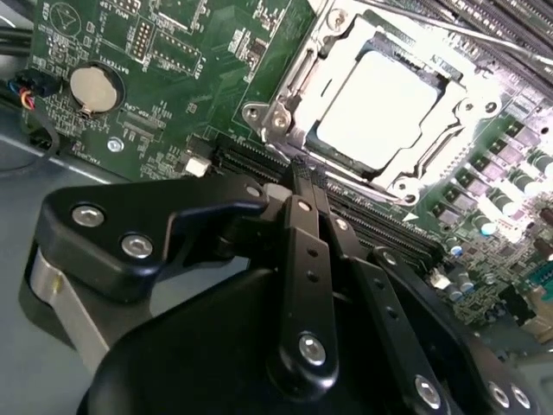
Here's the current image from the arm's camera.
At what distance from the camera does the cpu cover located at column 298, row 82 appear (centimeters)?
14.5 cm.

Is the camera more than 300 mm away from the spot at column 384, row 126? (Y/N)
N.

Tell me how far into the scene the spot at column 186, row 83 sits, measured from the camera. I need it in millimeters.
152 mm.

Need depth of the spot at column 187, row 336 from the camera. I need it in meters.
0.062 m.

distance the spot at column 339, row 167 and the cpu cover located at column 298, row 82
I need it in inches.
1.8 in.

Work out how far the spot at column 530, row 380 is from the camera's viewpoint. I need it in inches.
6.9 in.

